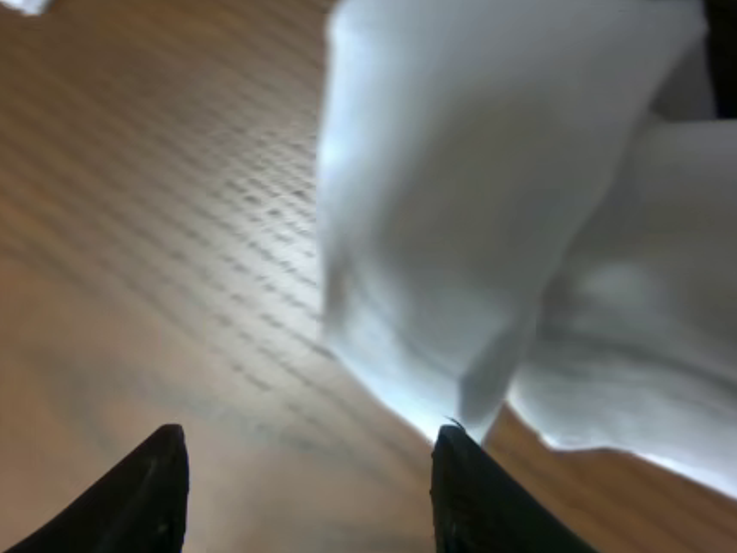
Question: Tell me which of the surface at (x=299, y=282) and the surface at (x=387, y=67) sits nearer to the lens.
Answer: the surface at (x=387, y=67)

Question: Tell me which of the surface at (x=272, y=352) and the surface at (x=694, y=380) sits nearer to the lens.
Answer: the surface at (x=694, y=380)

Question: Tell me which of the surface at (x=124, y=160) and the surface at (x=550, y=409) sits nearer to the lens.
Answer: the surface at (x=550, y=409)

Question: What distance is the surface at (x=476, y=151) from the camera at?
Answer: 86mm

